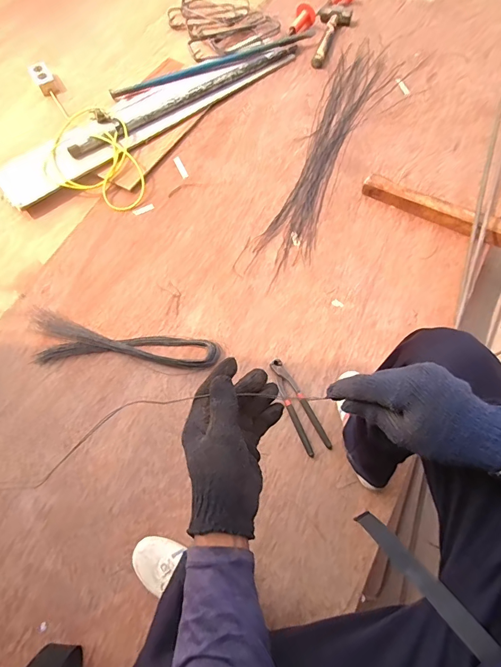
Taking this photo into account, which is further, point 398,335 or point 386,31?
point 386,31

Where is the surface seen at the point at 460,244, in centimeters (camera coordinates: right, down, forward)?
(55.3, -23.6, 103.6)

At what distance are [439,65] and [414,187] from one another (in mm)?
615

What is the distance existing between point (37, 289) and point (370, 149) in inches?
41.66

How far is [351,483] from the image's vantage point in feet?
2.70

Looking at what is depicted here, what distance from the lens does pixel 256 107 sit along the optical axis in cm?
130.8

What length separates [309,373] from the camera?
90.4cm

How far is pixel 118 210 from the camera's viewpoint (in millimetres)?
1135

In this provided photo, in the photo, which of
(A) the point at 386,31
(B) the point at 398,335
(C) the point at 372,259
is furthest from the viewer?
(A) the point at 386,31

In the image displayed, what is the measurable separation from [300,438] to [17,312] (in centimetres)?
77.0

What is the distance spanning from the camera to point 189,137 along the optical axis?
4.103ft

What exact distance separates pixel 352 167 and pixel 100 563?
1202 mm

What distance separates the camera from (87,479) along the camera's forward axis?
0.83m

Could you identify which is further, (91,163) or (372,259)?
(91,163)

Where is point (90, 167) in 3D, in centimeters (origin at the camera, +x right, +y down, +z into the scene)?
(-47.6, -49.5, 116.9)

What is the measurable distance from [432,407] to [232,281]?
74.0cm

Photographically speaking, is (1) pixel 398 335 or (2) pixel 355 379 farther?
(1) pixel 398 335

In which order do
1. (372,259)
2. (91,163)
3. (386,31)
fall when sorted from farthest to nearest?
(386,31)
(91,163)
(372,259)

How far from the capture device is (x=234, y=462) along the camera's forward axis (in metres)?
0.35

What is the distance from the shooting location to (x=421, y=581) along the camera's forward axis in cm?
43.1

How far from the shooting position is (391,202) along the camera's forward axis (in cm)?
111.8

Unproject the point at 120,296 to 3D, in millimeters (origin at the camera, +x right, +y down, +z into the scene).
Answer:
(-334, -95, 1011)

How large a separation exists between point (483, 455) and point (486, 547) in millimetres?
164
